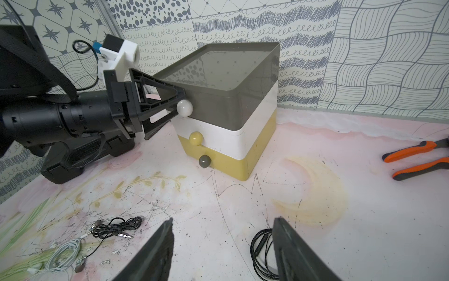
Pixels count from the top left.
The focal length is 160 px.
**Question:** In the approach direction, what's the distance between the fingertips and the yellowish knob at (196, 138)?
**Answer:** 9.1 in ahead.

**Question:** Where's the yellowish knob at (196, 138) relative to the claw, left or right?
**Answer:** It's left for the yellowish knob at (196, 138).

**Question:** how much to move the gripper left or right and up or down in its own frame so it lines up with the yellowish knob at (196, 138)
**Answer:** Shift 2.3 in to the left and 2.4 in down.

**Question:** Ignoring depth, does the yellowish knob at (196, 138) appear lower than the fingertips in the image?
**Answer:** No.

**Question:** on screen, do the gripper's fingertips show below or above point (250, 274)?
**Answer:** The gripper's fingertips appear above point (250, 274) in the frame.

